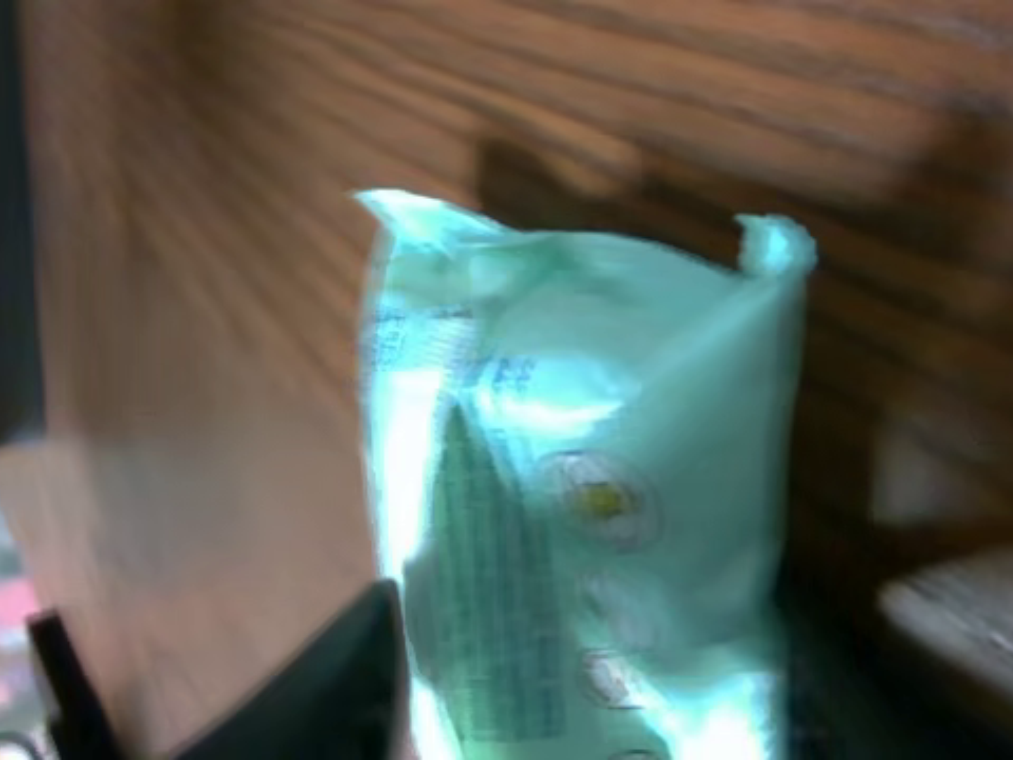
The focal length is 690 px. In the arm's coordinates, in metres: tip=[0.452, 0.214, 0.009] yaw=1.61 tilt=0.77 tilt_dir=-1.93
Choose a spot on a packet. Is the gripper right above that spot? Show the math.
Packet: at (596, 526)
Spot straight below the gripper: (566, 628)
Offset right in the image ≈ 0.012 m
Offset up in the image ≈ 0.021 m
Image right, in the arm's axes = (cos(yaw), sin(yaw)) = (cos(1.61), sin(1.61)) = (-0.039, 0.999)
Image up, in the arm's axes = (-sin(yaw), cos(yaw)) = (-0.999, -0.039)
Move = offset right × image right + offset up × image up = 0.012 × (-0.039, 0.999) + 0.021 × (-0.999, -0.039) = (-0.021, 0.011) m
Target = tip + move = (0.452, 0.214) + (-0.021, 0.011) = (0.431, 0.225) m
Length of the move = √((-0.021)² + 0.011²) = 0.024 m
Lined up (within 0.02 m)? 0.024 ≥ 0.02, so no
